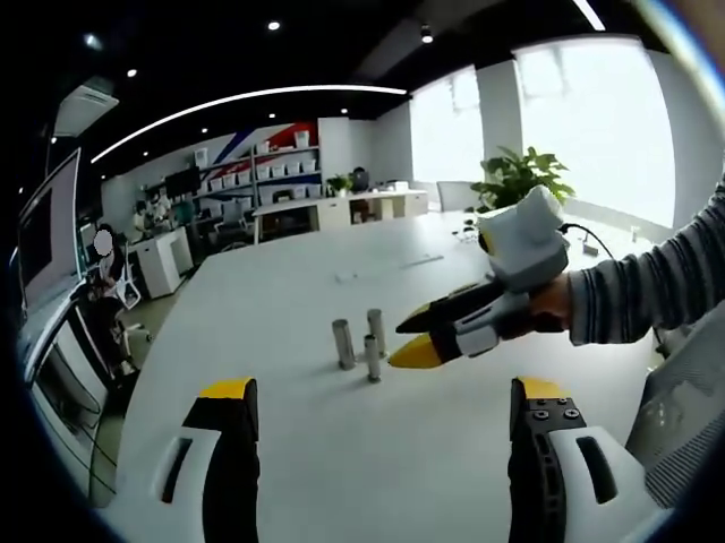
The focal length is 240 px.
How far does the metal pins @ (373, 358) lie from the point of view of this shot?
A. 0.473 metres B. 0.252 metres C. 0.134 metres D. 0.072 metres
B. 0.252 metres
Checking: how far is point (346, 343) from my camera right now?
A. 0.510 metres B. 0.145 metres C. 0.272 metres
C. 0.272 metres
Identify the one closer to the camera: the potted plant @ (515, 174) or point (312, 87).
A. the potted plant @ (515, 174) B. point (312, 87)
A. the potted plant @ (515, 174)
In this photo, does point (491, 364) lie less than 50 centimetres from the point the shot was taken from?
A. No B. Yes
B. Yes
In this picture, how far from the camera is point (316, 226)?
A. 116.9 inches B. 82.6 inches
A. 116.9 inches
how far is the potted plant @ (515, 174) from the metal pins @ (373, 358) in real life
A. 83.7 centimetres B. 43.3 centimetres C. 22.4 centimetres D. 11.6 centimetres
A. 83.7 centimetres
